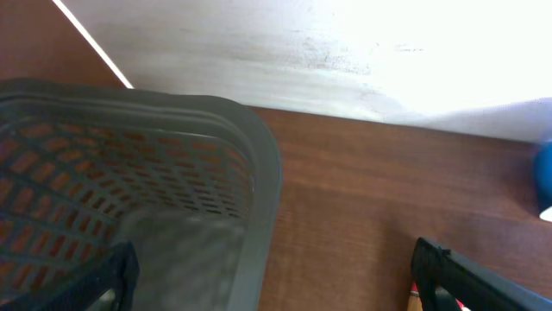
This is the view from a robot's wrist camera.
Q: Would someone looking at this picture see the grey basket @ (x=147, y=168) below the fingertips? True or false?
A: False.
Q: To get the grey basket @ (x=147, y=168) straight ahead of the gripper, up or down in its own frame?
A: Down.
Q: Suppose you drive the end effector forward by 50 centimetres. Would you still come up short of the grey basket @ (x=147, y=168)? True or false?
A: False.
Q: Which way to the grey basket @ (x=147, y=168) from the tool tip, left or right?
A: Left.
